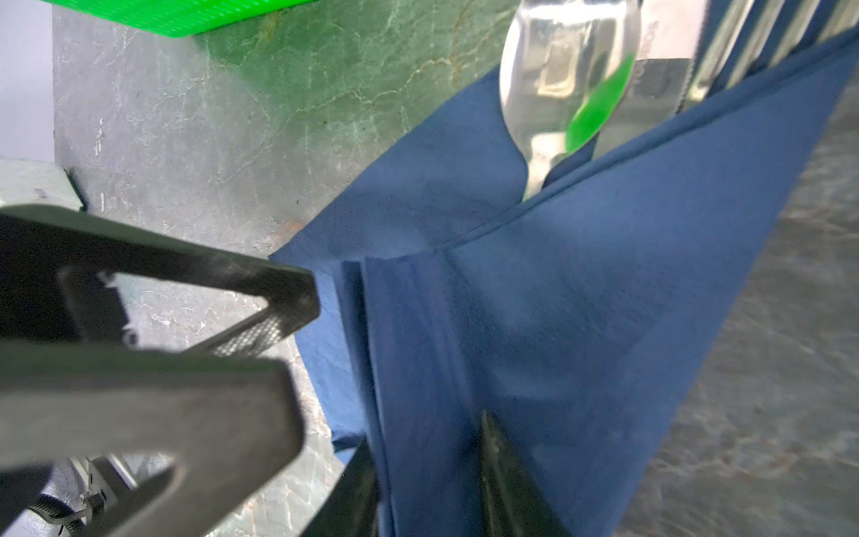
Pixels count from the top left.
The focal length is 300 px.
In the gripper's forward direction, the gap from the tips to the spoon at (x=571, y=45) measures 3.2 cm.
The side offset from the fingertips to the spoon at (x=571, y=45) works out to 3.7 cm right.
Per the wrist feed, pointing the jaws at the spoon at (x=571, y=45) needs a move up.
